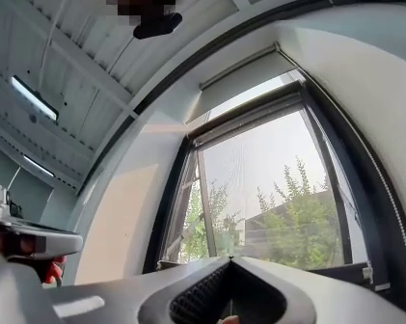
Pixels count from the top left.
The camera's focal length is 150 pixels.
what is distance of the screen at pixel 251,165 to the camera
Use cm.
71.6 cm
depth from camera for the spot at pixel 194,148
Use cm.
92.7 cm
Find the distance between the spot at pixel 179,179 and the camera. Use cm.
73.6 cm
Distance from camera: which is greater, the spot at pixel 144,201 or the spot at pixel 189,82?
the spot at pixel 189,82
